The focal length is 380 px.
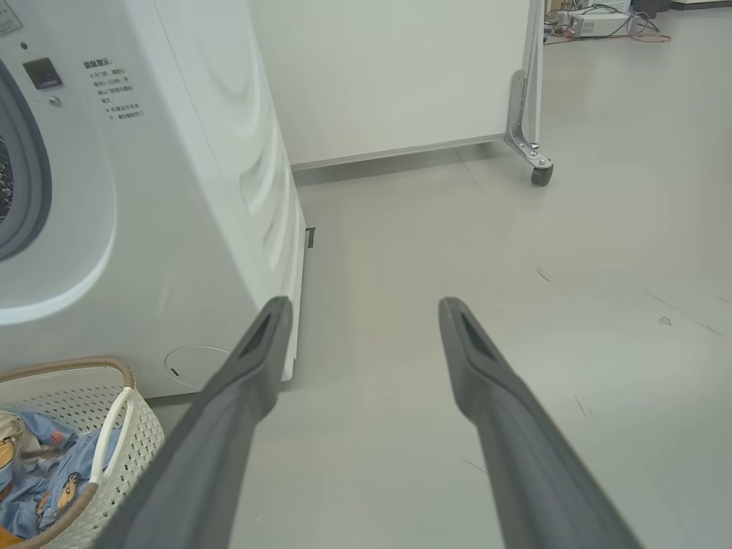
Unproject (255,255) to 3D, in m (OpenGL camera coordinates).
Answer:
(-0.136, 0.023, -0.453)

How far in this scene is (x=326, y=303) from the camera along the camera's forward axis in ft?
2.268

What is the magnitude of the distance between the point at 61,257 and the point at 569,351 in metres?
0.661

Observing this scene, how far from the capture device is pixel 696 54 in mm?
1547

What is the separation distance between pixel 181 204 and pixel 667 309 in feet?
2.283

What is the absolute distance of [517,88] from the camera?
0.925 m

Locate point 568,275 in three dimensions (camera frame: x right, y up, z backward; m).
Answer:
(0.356, -0.002, -0.670)

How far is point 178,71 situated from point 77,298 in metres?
0.269

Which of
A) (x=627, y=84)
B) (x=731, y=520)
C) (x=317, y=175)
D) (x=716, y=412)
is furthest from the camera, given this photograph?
(x=627, y=84)

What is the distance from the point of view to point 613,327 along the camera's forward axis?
573 millimetres

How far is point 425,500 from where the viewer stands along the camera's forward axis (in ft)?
1.359

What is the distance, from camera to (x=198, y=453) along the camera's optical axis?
6.1 centimetres

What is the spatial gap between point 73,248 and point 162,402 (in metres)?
0.289

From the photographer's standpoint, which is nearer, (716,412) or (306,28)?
(716,412)

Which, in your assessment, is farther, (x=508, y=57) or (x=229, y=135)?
(x=508, y=57)

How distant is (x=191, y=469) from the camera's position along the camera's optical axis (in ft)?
0.192

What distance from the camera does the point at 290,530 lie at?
0.404 meters

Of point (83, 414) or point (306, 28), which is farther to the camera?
point (306, 28)

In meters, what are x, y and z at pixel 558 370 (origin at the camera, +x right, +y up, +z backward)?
(0.271, -0.136, -0.526)

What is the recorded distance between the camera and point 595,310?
600mm

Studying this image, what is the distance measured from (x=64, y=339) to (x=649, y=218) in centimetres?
101.5

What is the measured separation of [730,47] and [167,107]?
89.72 inches

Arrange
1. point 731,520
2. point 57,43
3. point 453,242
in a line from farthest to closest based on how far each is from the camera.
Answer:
point 453,242
point 731,520
point 57,43
